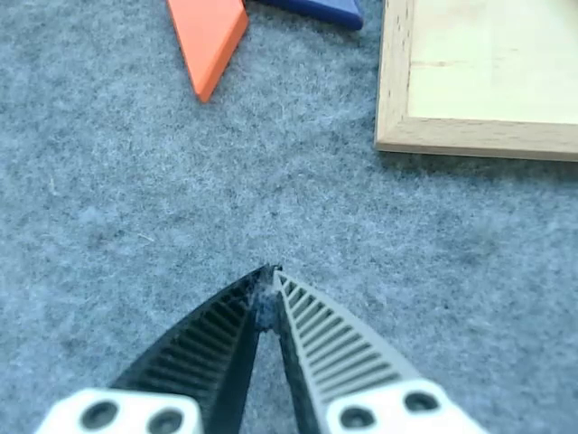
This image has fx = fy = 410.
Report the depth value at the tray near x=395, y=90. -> 0.131 meters.
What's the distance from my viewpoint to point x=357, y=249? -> 0.134 meters.
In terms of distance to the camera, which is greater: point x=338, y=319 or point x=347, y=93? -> Point x=347, y=93.
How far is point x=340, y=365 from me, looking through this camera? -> 0.086 meters.
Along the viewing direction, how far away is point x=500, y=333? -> 0.127 meters.
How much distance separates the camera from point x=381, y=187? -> 0.136 meters.
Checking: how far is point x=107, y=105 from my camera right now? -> 0.147 meters.
